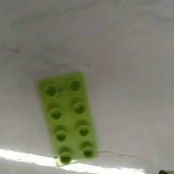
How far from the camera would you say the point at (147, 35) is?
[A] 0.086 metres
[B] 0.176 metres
B
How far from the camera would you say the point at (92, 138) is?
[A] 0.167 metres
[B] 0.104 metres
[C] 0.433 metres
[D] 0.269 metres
A
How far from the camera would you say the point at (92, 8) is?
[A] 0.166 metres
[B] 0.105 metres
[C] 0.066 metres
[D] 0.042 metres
A
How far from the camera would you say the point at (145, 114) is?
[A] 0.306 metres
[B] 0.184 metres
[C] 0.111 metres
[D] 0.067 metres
B
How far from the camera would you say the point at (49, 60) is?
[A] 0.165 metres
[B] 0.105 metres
A
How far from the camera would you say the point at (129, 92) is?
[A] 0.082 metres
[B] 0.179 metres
B
